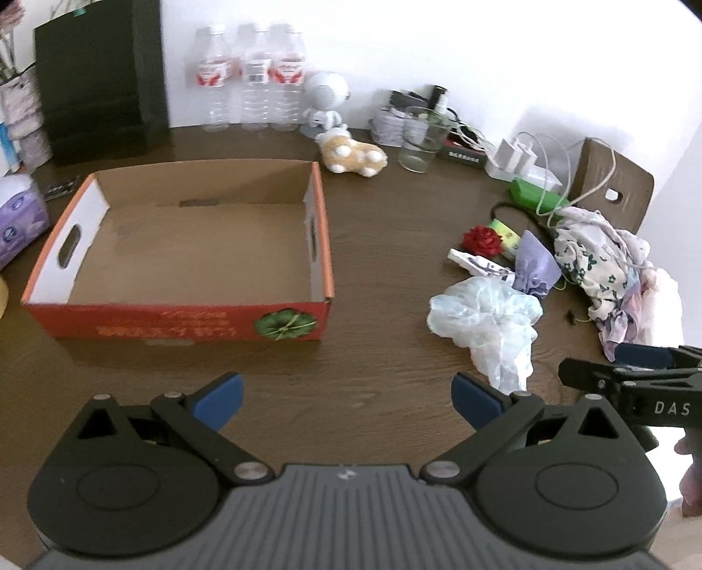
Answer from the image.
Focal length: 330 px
Operator: Depth comparison between pixel (312, 254) and pixel (479, 28): which is farther? Answer in a sentence.
Robot: Pixel (479, 28) is more distant.
Operator: Which is closer to the camera if you compare pixel (460, 62) and pixel (360, 235)? Answer in a sentence.
Robot: Pixel (360, 235) is closer.
Operator: How far apart, point to point, are pixel (105, 373) and pixel (360, 235)? Answer in inches. A rough figure will do. Tell me briefly.
Robot: approx 14 inches
Operator: Camera-wise, pixel (615, 283) or pixel (105, 373), which is closer? Answer in a sentence.
Robot: Pixel (105, 373) is closest.
Operator: Checking: how far is pixel (546, 187) from my camera right now? Answer in inches. A rough figure will do. Tell me briefly.
Robot: About 26 inches from the camera.
